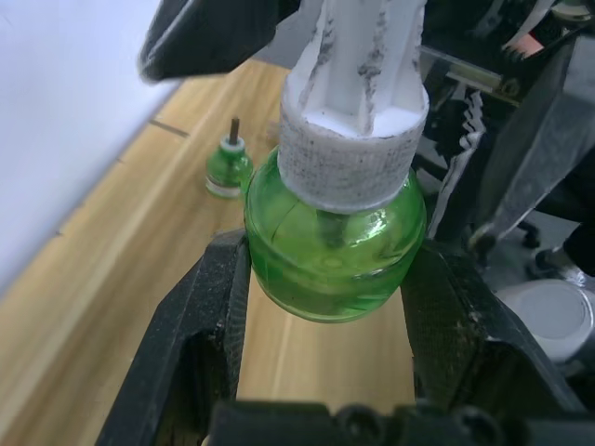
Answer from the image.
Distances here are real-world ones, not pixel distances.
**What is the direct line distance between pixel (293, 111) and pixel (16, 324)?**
around 28.5 cm

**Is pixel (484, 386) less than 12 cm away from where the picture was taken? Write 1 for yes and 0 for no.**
1

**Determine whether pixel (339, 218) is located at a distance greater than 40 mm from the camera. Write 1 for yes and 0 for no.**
1

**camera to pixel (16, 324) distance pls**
around 25.0 cm

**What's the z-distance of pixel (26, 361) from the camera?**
around 23.8 cm

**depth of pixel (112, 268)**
around 28.9 cm

